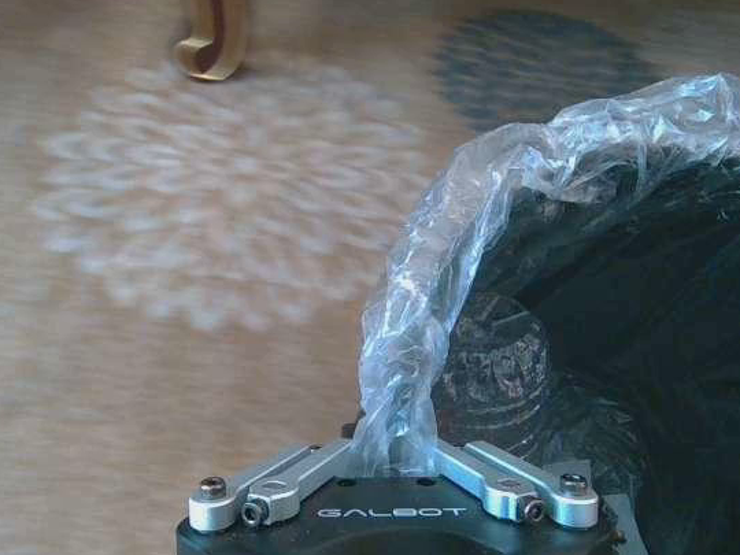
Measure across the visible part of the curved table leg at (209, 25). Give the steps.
Physical size ~ 6.7 cm
Edge pixels: (190, 25), (246, 27)
Apparent size = sqrt((246 - 190)**2 + (27 - 25)**2) = 56 px
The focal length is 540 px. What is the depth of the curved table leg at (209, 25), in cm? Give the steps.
Depth = focal length * physical size / apparent size = 540 * 6.7 / 56 = 64.6 cm
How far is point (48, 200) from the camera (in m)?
0.584
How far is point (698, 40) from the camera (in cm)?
89.1
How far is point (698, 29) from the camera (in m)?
0.909
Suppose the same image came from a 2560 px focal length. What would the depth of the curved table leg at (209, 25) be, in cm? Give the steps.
Depth = focal length * physical size / apparent size = 2560 * 6.7 / 56 = 306.3 cm
